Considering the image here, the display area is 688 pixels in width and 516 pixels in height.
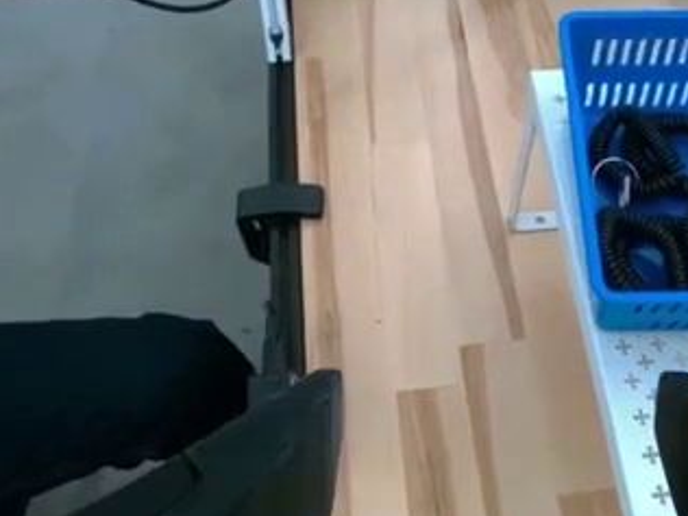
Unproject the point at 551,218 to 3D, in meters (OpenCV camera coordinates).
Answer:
(0.149, -0.028, 0.493)

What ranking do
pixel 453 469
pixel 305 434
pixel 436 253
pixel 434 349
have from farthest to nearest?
pixel 436 253 → pixel 434 349 → pixel 453 469 → pixel 305 434

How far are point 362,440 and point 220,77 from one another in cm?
152.8

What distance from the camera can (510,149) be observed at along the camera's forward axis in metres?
0.53

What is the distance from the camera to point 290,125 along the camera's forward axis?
22.11 inches

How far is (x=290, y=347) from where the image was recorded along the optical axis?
46.4cm

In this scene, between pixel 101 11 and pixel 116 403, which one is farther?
pixel 101 11

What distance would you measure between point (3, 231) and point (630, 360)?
1.59 meters

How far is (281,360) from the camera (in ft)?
1.39

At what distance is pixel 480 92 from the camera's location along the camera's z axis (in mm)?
561

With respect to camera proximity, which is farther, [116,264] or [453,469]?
[116,264]

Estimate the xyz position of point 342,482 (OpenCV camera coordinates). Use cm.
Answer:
(0.1, 13.1, 41.4)

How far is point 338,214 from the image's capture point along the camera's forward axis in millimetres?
515

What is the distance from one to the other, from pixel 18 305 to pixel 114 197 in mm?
304

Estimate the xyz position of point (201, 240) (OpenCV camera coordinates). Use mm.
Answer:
(-298, -36, 1570)

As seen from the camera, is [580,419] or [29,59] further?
[29,59]

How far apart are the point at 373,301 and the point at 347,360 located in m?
0.04

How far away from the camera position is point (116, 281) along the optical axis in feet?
5.05

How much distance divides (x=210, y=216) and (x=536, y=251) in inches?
47.07

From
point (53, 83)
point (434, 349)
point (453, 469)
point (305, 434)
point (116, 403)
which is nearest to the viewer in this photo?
point (305, 434)

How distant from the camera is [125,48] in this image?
1897 millimetres

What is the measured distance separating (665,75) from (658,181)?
5.4cm

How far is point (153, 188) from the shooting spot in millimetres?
1653
